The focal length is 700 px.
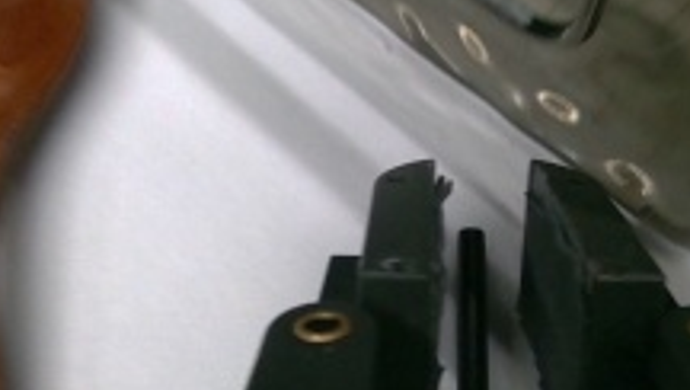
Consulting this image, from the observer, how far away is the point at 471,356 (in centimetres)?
10.8

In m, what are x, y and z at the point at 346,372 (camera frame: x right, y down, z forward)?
(0.000, 0.016, 0.062)

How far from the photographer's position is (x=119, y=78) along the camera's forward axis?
13.7 centimetres

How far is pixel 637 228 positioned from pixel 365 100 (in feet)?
0.174

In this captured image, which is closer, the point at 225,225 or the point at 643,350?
the point at 643,350

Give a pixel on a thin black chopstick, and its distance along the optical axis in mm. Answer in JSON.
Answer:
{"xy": [471, 372], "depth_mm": 108}

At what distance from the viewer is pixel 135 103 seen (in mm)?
134

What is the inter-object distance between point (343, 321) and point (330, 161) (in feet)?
0.193

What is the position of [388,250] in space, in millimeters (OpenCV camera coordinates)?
(5, 6, 74)

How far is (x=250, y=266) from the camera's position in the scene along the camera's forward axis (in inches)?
4.71

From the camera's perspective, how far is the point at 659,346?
6.5 centimetres

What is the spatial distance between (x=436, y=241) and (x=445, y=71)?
0.059m

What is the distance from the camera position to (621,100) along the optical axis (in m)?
0.091

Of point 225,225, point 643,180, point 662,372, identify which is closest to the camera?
point 662,372

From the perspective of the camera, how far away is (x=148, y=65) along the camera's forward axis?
137 millimetres

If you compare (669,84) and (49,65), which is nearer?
(669,84)

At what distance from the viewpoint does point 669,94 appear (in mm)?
82
